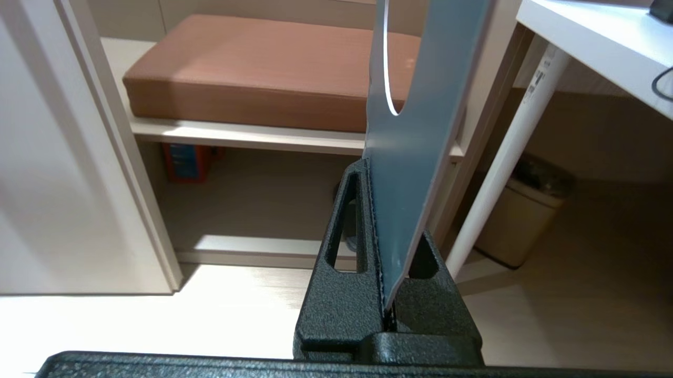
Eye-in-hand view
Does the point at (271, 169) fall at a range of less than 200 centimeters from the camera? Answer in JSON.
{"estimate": true}
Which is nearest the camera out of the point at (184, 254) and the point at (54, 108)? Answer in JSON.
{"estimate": "point at (54, 108)"}
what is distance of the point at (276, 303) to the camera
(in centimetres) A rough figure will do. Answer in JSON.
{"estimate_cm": 87}
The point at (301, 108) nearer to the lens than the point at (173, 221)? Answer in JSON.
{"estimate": true}
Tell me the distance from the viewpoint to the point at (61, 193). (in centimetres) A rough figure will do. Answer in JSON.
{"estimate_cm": 63}
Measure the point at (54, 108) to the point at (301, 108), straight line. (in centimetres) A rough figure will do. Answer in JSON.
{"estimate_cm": 41}
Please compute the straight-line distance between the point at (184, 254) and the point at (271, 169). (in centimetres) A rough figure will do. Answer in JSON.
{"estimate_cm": 39}
